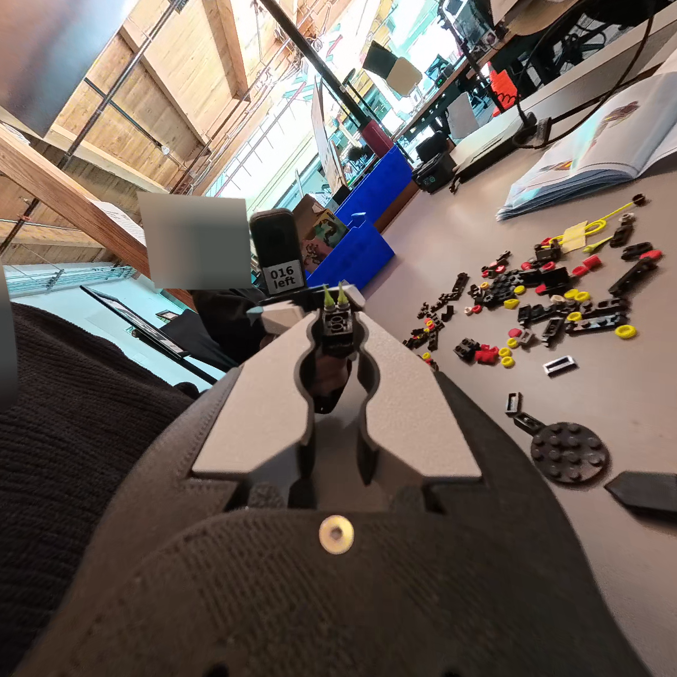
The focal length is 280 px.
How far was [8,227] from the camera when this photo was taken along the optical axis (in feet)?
10.233

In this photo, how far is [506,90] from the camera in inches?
93.98

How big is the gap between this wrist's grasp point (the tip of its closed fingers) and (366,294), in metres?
0.430

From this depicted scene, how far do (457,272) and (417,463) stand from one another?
332 mm

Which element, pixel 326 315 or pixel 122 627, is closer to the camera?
pixel 122 627

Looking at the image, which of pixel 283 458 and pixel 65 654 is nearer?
pixel 65 654

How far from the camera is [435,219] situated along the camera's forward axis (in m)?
0.542

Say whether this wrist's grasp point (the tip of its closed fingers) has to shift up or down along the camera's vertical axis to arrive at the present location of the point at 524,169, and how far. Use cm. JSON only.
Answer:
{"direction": "up", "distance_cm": 21.9}

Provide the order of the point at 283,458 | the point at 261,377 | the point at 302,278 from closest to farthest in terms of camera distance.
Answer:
the point at 283,458 → the point at 261,377 → the point at 302,278

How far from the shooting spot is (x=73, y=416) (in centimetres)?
22.5

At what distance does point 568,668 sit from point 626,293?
0.702 ft

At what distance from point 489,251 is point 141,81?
16.464ft

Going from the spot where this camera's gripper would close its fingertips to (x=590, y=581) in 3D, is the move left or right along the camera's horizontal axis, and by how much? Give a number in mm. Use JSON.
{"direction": "right", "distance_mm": 43}

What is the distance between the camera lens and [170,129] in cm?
438.5

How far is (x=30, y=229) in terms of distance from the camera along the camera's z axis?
3.402 metres

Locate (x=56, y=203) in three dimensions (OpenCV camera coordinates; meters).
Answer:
(-1.612, -0.771, 1.624)

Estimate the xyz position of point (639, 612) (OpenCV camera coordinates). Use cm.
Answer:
(10.6, 9.7, 10.0)

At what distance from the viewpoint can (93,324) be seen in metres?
3.825

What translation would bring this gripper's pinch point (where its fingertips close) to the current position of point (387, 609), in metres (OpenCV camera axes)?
(0.007, 0.054, -0.111)

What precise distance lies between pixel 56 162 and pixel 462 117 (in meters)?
4.298

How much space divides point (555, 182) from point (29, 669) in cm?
39.8

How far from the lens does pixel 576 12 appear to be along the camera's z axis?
64.46 inches

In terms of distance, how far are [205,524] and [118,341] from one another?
4.898m

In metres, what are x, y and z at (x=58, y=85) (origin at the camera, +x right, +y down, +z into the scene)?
(-1.626, -1.469, 1.649)

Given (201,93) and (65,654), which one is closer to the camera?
(65,654)

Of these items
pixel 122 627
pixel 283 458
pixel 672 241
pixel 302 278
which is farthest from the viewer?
pixel 302 278

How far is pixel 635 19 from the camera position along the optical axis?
4.875 ft
